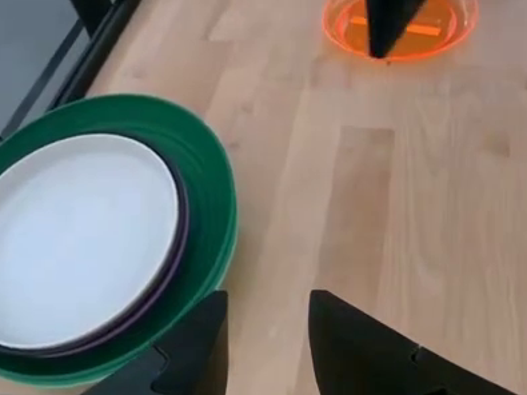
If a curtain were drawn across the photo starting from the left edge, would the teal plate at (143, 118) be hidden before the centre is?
Yes.
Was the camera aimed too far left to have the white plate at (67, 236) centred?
No.
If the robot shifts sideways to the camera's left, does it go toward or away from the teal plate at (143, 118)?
Toward.
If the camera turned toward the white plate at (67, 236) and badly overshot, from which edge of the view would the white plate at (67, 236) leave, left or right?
Right.
